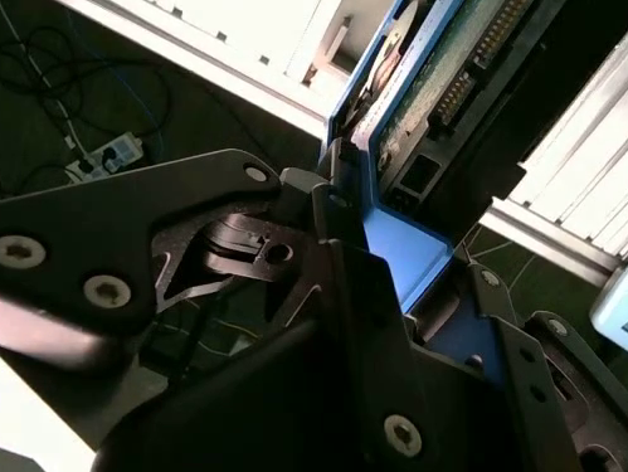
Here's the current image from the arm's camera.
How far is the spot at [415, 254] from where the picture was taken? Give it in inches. ~5.1 inches
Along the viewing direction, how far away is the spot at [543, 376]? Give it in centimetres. ~9.2 centimetres
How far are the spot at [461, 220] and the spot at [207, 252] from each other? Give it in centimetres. ~6.5 centimetres
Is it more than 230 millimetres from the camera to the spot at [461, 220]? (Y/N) N
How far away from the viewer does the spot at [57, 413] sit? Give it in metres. ~0.064 metres
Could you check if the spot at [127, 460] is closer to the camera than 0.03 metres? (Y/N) N
